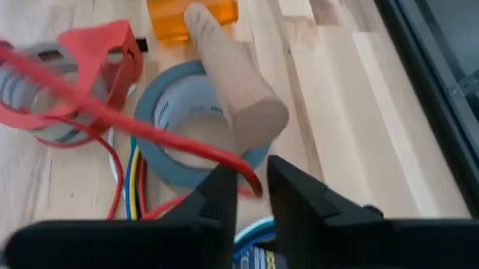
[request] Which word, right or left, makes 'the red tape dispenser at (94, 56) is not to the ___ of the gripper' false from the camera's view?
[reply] Left
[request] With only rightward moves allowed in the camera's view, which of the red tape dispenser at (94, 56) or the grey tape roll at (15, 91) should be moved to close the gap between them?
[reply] The grey tape roll
